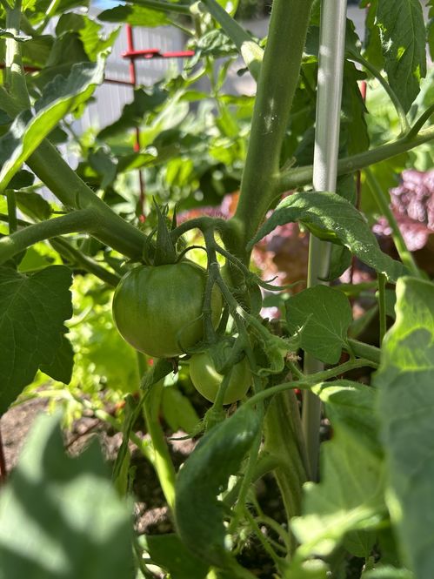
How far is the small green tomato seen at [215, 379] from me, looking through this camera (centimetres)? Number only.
48.8
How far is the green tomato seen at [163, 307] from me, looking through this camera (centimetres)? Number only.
50.2
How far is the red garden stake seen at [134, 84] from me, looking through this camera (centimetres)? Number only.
101.8
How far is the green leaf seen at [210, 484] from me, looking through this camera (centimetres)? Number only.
38.9
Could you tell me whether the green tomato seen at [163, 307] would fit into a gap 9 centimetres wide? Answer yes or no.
yes
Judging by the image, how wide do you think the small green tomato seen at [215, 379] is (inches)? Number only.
1.3
